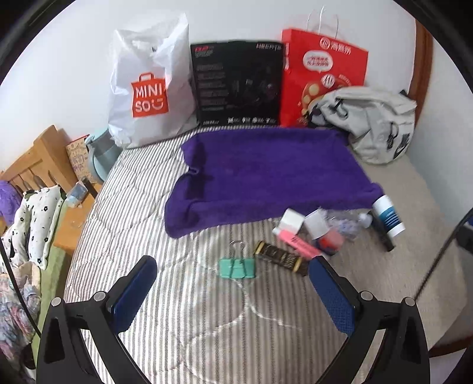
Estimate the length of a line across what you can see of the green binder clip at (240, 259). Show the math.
Physical span: about 4.3 cm
Opposite edges: (220, 259), (254, 259)
Span in pixels = 254 - 220 = 34 px
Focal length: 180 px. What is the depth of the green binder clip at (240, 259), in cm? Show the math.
Depth = focal length * physical span / span in pixels = 180 * 4.3 / 34 = 22.8 cm
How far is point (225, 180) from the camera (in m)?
0.324
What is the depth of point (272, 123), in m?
0.448
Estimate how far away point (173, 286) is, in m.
0.215
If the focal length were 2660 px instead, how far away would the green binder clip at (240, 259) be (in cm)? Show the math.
Depth = focal length * physical span / span in pixels = 2660 * 4.3 / 34 = 336.4 cm
